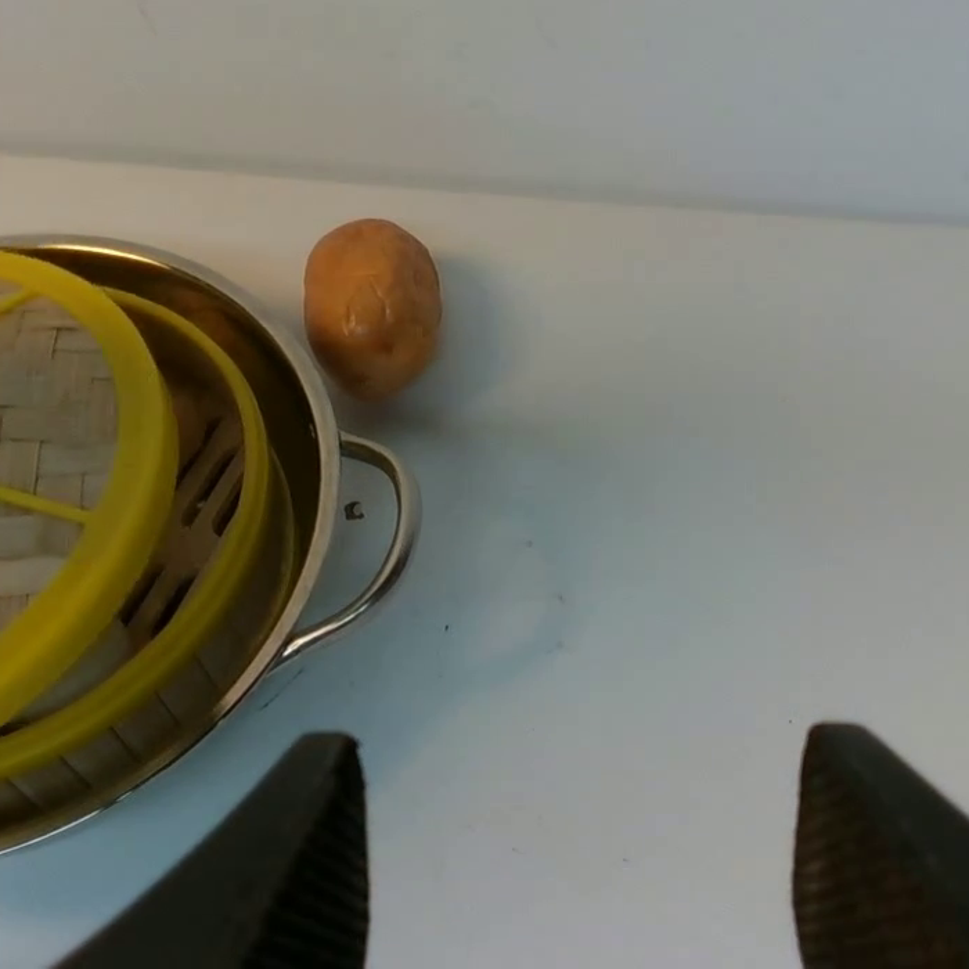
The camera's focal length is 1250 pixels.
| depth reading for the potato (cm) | 54.0 |
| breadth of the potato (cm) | 5.9 |
